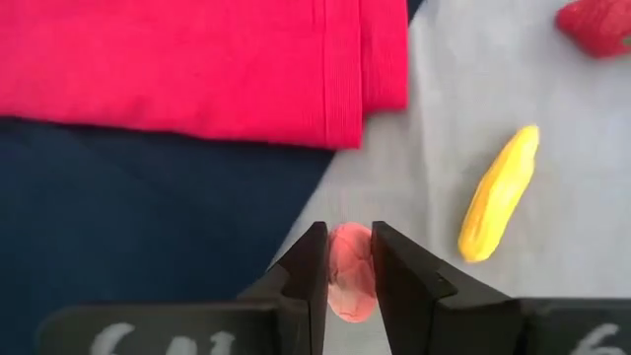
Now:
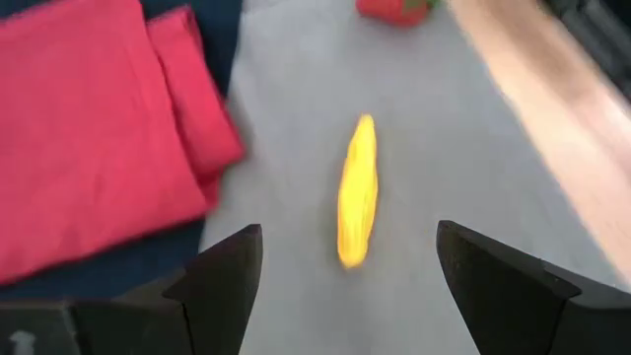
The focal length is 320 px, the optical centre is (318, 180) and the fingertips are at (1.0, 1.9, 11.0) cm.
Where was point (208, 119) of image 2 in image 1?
[391, 59]
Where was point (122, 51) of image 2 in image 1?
out of view
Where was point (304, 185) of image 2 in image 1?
[444, 164]
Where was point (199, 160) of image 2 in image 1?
[366, 94]
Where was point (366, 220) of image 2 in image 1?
[503, 225]
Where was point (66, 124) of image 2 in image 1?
out of view
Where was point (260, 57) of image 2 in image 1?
[442, 24]
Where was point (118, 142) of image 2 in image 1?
[281, 38]
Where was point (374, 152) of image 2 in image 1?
[534, 162]
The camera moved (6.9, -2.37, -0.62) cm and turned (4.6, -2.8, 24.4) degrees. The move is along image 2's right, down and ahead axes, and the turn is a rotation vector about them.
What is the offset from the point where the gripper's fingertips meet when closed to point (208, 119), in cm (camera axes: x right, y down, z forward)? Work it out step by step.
Same point in image 1: (391, 59)
Lens distortion: small
With the camera's turn undone = (391, 59) rotated by (-4.6, 2.8, -24.4) degrees = (354, 64)
Disparity in x = 354 - 208 = 146 px
Pixels from centre = 354 - 318 = 36 px
Depth = (focal length * move right - pixels from centre * move ahead) / disparity = (320 * 6.9 - 36 * (-0.62)) / 146 = (2208 - (-22.32)) / 146 = 2230.32 / 146 = 15.3 cm
Right of the camera = (x - centre x) * depth / focal length = (208 - 318) * 15.3 / 320 = -5.3 cm
Down from the camera = (y - centre y) * depth / focal length = (119 - 180) * 15.3 / 320 = -2.9 cm
Offset = (right, down, depth) - fingertips = (-5.3, -2.9, 15.3) - (1.0, 1.9, 11.0) = (-6.3, -4.8, 4.3) cm
Between the fingers? no
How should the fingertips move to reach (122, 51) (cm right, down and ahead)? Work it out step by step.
Same point in image 1: out of view, so can't triangulate
Estimated depth ~ 17.7 cm
Right of the camera ~ -11.0 cm
Down from the camera ~ -7.2 cm
Offset = (right, down, depth) - fingertips = (-11.0, -7.2, 17.7) - (1.0, 1.9, 11.0) = (-12.0, -9.1, 6.7) cm
Between the fingers? no
